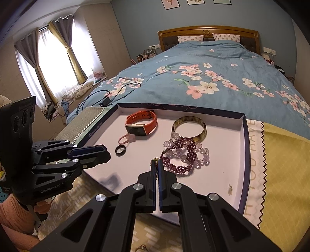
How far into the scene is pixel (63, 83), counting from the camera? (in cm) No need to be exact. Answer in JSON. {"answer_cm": 169}
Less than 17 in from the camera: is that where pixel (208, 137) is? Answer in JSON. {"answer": true}
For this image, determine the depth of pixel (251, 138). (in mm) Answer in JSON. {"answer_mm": 161}
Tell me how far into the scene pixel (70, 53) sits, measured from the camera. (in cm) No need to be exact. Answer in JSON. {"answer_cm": 150}
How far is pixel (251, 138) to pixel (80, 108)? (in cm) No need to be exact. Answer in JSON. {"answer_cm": 103}
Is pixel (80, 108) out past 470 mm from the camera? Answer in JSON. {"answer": true}
